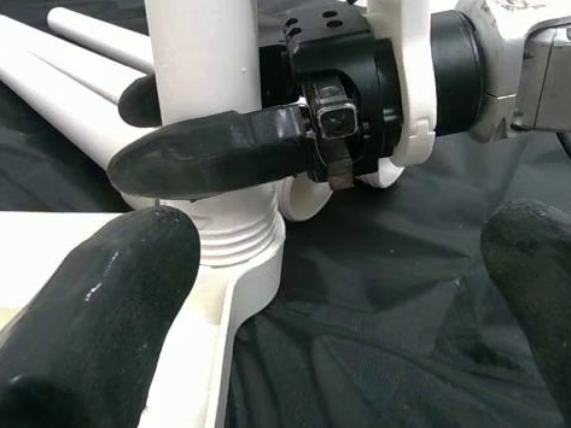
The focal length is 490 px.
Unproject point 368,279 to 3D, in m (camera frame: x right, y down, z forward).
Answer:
(0.038, 0.029, 0.221)

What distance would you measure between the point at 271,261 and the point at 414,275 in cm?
7.0

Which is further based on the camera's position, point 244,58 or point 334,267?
point 334,267

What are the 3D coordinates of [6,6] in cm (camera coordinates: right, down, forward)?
(-28.3, -21.1, 49.9)

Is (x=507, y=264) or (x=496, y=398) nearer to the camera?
(x=507, y=264)

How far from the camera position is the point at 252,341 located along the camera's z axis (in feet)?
0.63

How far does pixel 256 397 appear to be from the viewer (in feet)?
0.57

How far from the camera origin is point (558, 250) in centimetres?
7.5

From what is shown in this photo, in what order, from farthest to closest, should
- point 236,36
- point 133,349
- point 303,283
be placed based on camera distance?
point 303,283 → point 236,36 → point 133,349

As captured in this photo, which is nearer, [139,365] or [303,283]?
[139,365]

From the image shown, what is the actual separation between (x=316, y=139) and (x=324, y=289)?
0.08 m

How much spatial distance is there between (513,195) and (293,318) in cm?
15.8

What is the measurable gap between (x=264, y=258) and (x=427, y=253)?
0.09m

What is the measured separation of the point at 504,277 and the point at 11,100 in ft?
1.13

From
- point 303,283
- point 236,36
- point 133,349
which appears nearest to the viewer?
point 133,349

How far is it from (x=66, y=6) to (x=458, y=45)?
1.595 ft

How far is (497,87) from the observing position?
0.17 metres

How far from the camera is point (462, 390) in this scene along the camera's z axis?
0.580 feet

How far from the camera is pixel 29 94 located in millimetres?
303

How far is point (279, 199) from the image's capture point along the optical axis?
0.769 feet

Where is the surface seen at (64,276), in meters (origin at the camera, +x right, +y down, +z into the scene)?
(-0.030, 0.009, 0.069)

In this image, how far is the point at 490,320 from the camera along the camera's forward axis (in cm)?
20.2

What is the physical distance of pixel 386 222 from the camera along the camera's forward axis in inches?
9.99
